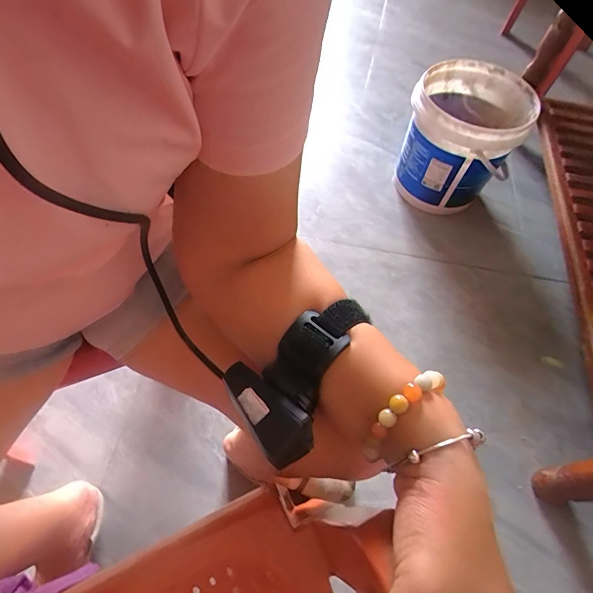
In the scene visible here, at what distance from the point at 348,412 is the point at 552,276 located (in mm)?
857

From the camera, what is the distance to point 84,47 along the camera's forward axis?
0.121 m

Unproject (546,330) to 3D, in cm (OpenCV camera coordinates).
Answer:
(54.3, 7.4, 82.3)

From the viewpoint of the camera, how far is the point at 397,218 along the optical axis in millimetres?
991

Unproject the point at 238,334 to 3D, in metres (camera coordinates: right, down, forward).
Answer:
(-0.042, 0.027, 0.276)

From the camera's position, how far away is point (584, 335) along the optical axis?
0.754 m

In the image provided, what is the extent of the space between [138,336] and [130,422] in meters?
0.422

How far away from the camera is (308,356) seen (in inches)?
9.03

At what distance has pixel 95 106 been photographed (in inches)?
5.46

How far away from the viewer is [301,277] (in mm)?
256

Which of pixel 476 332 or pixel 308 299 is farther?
pixel 476 332

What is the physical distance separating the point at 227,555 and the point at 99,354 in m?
0.257

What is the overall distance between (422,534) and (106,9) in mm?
238

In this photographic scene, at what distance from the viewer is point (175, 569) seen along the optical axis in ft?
1.114

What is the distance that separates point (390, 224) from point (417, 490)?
849 mm

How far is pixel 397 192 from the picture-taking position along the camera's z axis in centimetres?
103.0

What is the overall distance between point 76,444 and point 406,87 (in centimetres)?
124.7

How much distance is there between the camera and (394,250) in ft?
3.034

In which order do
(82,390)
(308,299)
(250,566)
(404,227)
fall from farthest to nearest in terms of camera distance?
(404,227), (82,390), (250,566), (308,299)

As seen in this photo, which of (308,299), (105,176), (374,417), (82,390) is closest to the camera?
(105,176)

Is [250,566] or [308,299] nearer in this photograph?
[308,299]

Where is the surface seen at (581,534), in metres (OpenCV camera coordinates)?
(0.458, 0.384, 0.610)

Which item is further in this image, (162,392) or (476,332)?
(476,332)
